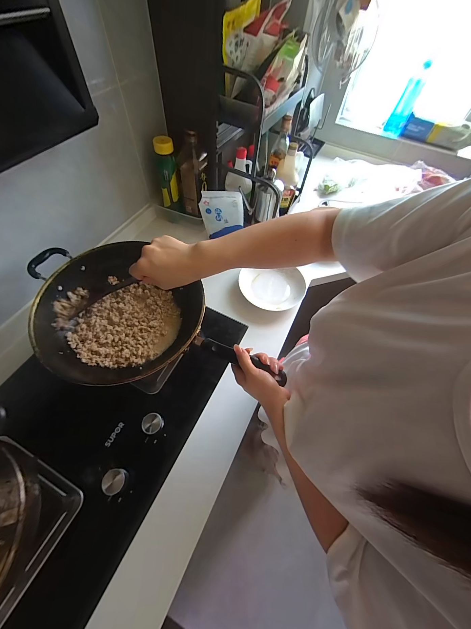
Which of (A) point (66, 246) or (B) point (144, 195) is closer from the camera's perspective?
(A) point (66, 246)

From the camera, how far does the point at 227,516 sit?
1088 millimetres

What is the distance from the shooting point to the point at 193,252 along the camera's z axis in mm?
341

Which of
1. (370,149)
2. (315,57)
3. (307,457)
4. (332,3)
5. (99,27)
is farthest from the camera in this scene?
(370,149)

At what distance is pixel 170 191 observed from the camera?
725 millimetres

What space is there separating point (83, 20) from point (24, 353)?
0.700 metres

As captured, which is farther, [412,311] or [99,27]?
[99,27]

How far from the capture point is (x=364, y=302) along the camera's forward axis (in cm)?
30.5

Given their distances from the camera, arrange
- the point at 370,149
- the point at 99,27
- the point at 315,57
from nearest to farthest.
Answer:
1. the point at 99,27
2. the point at 315,57
3. the point at 370,149

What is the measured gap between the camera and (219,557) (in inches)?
39.66

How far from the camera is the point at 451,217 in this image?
0.228 meters

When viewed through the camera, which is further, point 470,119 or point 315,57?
point 470,119

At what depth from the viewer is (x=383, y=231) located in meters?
0.281

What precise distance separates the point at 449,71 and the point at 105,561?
6.076 ft

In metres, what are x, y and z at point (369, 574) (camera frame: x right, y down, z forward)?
(0.141, 0.271, 0.256)

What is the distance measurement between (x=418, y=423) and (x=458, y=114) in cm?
143.5

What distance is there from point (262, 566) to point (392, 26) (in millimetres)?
2017

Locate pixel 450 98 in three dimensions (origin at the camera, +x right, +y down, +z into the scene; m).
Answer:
(0.852, -0.860, 0.932)

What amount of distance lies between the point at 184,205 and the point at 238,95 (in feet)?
1.074

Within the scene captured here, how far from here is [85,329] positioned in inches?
20.09

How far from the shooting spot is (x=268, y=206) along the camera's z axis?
742mm

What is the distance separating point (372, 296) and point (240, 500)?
123.2 centimetres

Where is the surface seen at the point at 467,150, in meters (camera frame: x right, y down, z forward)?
(0.957, -0.683, 0.978)
